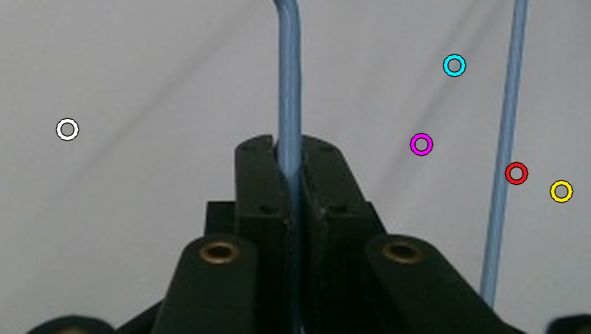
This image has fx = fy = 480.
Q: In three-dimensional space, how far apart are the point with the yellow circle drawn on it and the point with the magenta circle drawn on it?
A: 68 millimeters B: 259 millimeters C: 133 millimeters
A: A
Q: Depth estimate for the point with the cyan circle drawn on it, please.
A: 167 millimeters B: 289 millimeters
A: B
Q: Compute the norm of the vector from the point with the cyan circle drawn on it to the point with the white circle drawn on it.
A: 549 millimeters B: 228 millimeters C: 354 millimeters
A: B
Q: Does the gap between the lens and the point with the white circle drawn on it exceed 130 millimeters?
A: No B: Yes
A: B
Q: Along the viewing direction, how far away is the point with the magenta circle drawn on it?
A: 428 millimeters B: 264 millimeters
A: B
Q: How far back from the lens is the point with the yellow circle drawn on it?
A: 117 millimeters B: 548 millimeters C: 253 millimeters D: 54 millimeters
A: C
